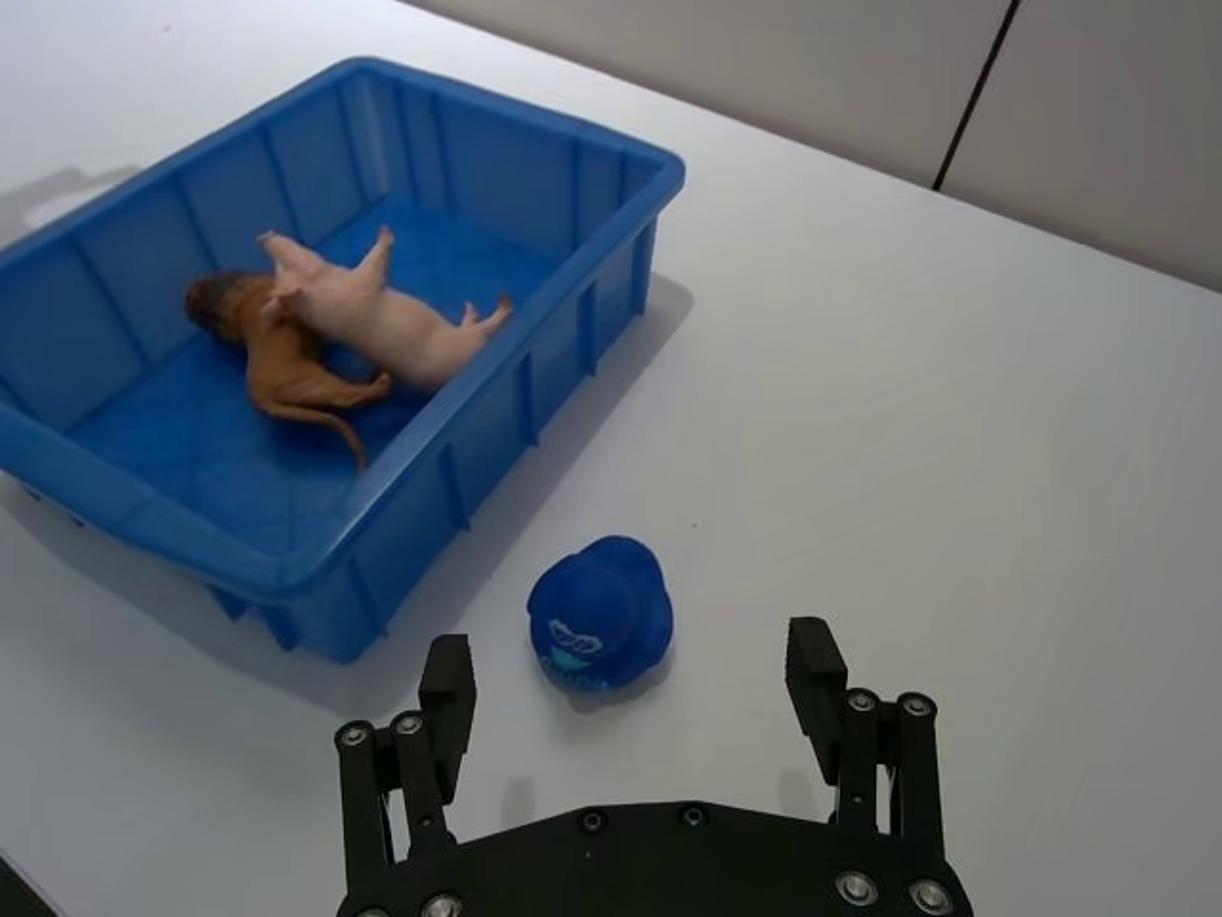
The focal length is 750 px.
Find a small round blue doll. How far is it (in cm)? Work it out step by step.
Location: (600, 614)
Edges: (535, 651), (664, 586)
Span in the image = sqrt((664 - 535)^2 + (651 - 586)^2) = 144 px
Actual span: about 4.6 cm
Distance from the camera = focal length * actual span / span in the image = 750 * 4.6 / 144 = 24.0 cm
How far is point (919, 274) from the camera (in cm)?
38.9
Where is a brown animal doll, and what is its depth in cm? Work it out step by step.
Location: (279, 352)
Edges: (253, 403), (313, 333)
Span in the image = sqrt((313 - 253)^2 + (403 - 333)^2) = 92 px
Actual span: about 3.5 cm
Distance from the camera = focal length * actual span / span in the image = 750 * 3.5 / 92 = 28.5 cm
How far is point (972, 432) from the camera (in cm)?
32.3
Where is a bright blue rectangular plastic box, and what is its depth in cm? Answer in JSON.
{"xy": [629, 180], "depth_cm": 32.4}
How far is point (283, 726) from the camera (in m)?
0.230
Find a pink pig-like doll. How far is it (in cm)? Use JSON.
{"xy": [380, 316], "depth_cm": 27.9}
